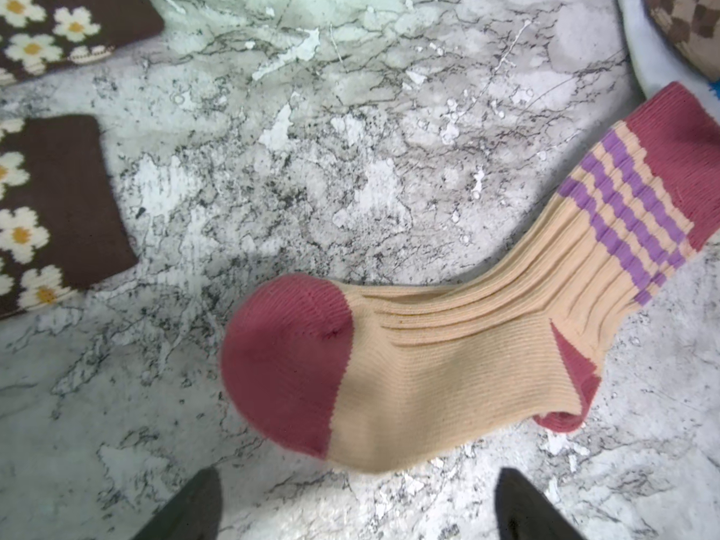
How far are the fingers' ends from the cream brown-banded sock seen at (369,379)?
About 7.3 cm
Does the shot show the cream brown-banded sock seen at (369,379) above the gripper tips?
Yes
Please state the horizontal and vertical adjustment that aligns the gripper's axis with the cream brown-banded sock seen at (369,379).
Right by 0.9 cm, down by 2.5 cm
